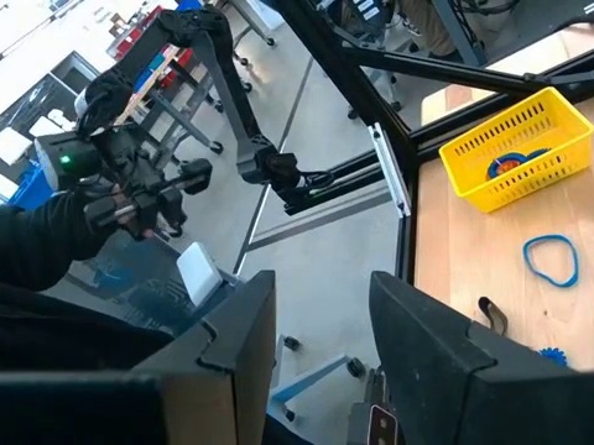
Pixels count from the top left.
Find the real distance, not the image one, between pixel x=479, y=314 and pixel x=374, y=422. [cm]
Straight line: 16.4 cm.
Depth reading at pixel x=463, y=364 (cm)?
That's 6.3 cm.
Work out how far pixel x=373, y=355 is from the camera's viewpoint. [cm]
Somewhere near 149.7 cm.
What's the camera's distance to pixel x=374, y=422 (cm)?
I'd say 39.2 cm.
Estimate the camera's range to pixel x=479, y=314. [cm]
The camera is 44.2 cm from pixel x=479, y=314.
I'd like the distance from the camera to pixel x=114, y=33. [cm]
About 448.3 cm.
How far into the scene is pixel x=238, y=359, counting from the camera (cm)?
Roughly 6.1 cm from the viewpoint.
